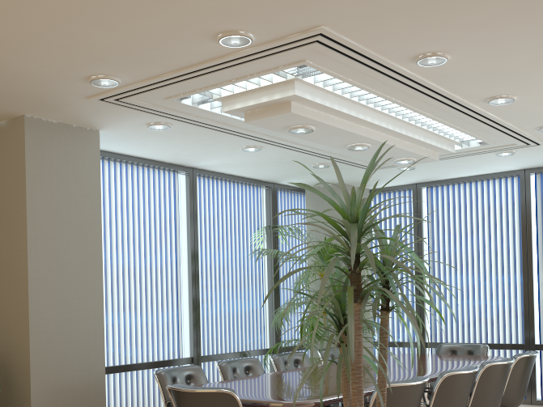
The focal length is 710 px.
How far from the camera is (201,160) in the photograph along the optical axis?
8236 millimetres

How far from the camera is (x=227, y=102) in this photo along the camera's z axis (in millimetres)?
5795

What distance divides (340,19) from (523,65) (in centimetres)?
166

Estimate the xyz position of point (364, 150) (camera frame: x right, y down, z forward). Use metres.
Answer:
(0.88, -0.50, 6.88)

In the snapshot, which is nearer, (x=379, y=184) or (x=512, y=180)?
(x=512, y=180)

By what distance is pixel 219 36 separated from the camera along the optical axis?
4.47 metres

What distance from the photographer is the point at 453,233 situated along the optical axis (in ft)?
32.7

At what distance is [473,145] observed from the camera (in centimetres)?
788

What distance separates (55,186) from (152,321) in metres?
2.38

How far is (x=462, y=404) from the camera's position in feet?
18.0

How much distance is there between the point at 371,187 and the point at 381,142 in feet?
12.7

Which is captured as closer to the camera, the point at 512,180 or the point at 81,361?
the point at 81,361

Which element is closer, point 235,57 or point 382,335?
point 382,335

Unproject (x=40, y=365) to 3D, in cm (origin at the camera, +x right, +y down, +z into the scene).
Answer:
(-195, 136, 589)

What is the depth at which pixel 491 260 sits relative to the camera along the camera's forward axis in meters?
9.67

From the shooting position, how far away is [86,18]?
4157 millimetres

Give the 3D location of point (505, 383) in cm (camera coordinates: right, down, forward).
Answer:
(208, 159, 621)

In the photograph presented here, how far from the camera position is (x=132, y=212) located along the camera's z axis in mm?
7991

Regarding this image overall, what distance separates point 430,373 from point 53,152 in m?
3.82

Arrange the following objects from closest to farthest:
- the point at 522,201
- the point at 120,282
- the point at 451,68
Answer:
the point at 451,68 → the point at 120,282 → the point at 522,201

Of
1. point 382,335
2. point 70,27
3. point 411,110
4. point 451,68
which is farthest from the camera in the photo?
point 411,110

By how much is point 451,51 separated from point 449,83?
2.43ft

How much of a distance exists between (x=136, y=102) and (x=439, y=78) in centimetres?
234
